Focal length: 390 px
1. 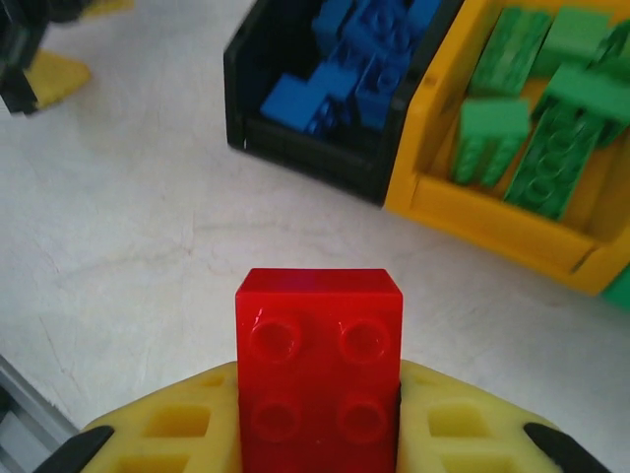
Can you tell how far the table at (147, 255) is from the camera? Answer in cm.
The camera is 30.3cm from the table at (147, 255).
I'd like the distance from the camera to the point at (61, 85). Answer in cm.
Looks like 35.0cm.
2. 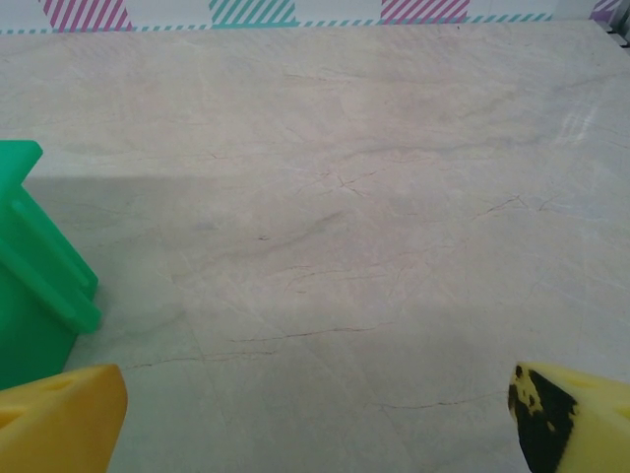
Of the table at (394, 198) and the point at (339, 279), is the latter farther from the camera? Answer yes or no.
no
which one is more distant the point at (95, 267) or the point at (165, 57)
The point at (165, 57), it's more distant.
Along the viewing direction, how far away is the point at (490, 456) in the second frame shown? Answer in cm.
Around 13.8cm.
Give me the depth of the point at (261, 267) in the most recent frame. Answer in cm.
The point at (261, 267) in the most recent frame sits about 19.4cm away.
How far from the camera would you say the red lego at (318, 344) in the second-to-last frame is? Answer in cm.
7.2cm or so.
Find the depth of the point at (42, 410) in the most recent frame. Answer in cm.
Close to 6.8cm.
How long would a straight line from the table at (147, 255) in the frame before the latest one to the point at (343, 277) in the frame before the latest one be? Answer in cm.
My estimate is 25.9cm.
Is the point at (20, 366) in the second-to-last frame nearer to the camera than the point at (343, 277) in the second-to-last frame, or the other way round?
The point at (343, 277) in the second-to-last frame is closest.
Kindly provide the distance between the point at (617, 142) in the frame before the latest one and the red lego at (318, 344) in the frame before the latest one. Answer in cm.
Approximately 25.6cm.
